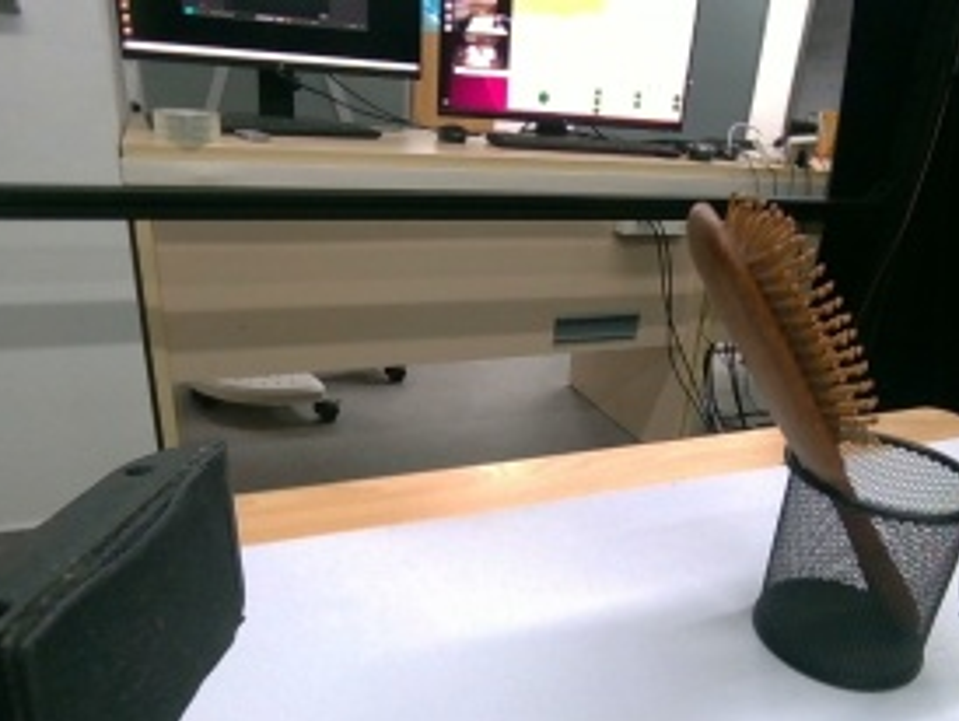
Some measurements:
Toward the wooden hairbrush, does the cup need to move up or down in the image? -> up
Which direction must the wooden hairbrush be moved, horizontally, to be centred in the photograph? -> left
